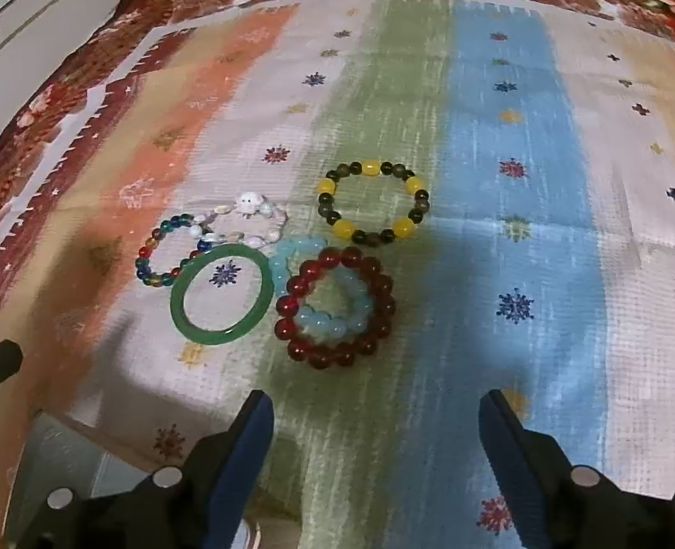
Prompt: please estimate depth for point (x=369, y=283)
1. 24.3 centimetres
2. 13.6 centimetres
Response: 1.

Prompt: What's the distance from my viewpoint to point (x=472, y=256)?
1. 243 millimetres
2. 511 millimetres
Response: 1.

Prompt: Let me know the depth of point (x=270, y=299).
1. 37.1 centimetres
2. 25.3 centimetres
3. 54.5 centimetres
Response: 2.

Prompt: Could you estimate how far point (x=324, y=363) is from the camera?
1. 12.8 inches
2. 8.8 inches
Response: 2.

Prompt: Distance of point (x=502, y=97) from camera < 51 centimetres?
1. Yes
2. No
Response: 1.

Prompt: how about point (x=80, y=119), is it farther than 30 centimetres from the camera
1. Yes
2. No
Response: 1.

